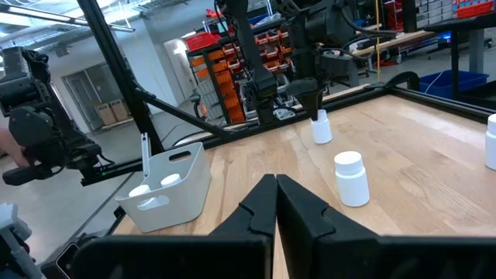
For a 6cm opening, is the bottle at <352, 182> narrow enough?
yes
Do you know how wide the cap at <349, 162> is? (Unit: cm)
approximately 3.4cm
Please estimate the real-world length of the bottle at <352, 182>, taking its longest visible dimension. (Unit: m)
approximately 0.080m
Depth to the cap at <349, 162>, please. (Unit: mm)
approximately 338mm
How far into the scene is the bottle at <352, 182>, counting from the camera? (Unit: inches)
approximately 13.5in
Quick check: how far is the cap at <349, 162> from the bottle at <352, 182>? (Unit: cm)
approximately 3.0cm
